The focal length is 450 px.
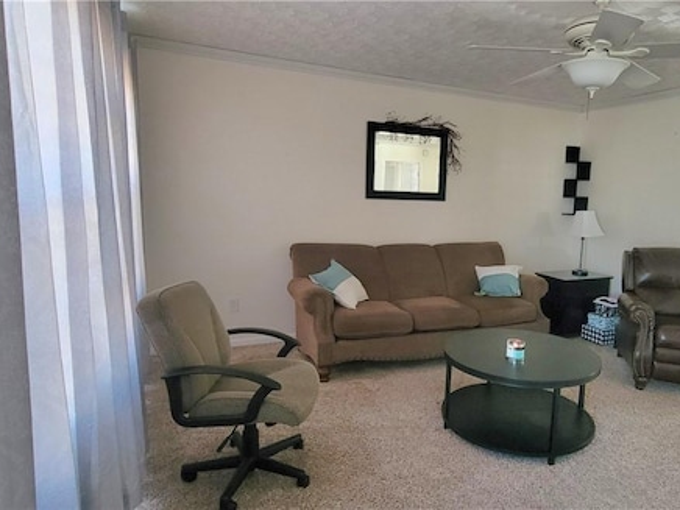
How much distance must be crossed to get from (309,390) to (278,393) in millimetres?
164

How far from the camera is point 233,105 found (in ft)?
12.5

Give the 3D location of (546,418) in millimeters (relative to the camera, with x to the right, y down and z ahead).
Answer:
(1231, 974, 2680)

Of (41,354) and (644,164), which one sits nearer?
(41,354)

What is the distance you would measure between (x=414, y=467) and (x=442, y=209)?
2.91 meters

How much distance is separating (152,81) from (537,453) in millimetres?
3649

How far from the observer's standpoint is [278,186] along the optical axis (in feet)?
13.2

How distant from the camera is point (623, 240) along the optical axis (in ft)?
15.7

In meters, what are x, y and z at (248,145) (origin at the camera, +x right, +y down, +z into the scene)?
(-0.78, -0.93, 3.89)

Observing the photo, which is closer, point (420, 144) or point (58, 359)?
point (58, 359)

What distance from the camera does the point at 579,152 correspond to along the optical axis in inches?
204

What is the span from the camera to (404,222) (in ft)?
14.8

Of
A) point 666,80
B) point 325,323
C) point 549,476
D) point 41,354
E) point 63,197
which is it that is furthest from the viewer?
point 666,80

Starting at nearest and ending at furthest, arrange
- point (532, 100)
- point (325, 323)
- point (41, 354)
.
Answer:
point (41, 354) → point (325, 323) → point (532, 100)

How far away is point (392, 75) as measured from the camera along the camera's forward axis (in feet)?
13.7

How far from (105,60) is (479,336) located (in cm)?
256

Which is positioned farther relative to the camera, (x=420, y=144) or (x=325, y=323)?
(x=420, y=144)

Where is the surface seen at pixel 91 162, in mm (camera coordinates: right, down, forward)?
(-844, -313, 1557)

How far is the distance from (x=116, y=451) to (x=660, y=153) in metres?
5.10

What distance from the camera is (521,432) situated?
2.53 meters

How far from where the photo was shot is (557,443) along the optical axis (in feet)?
7.91

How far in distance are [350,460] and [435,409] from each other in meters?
0.80

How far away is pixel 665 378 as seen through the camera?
326cm
